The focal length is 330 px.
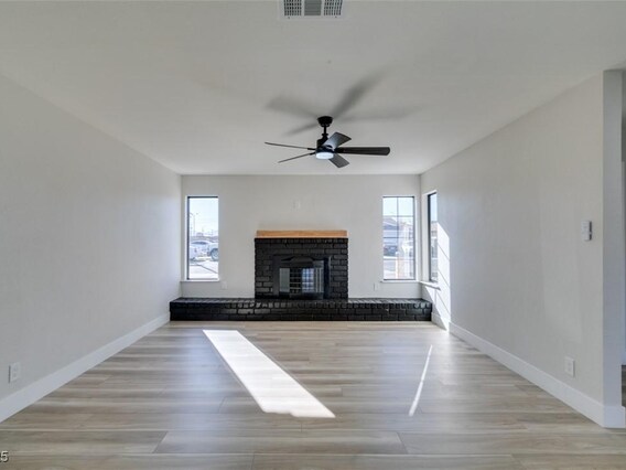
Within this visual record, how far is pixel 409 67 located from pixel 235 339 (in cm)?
350

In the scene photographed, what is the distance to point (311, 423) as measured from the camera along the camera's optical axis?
2.25 metres

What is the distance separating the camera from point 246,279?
18.4 ft

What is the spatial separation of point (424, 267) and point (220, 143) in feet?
12.5

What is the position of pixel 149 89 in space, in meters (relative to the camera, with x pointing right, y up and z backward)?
(-1.23, 1.09, -2.44)

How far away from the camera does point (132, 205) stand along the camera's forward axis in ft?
12.9

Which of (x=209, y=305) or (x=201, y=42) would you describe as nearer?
(x=201, y=42)

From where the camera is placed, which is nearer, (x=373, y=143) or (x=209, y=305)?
(x=373, y=143)

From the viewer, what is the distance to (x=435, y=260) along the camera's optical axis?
534 cm

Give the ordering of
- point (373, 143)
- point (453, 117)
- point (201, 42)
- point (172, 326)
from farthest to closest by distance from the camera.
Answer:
point (172, 326)
point (373, 143)
point (453, 117)
point (201, 42)

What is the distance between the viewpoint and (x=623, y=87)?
2.58m

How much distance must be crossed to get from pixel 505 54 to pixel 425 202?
3657 mm

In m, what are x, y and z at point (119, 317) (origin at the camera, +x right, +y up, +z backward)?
(-2.20, -0.93, -3.68)

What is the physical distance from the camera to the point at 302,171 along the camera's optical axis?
5345 millimetres

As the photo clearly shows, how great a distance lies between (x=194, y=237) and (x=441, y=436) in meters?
4.73

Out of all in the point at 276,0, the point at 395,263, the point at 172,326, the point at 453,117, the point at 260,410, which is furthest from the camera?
the point at 395,263

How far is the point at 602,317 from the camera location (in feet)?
7.61

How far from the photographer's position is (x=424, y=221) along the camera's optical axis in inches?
222

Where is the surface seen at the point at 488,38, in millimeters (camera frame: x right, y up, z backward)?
(983, 1104, -1909)

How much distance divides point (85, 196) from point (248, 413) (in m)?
2.46

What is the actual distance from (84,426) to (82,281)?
1.36m

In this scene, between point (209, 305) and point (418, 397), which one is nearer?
point (418, 397)

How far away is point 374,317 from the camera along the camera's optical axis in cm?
523
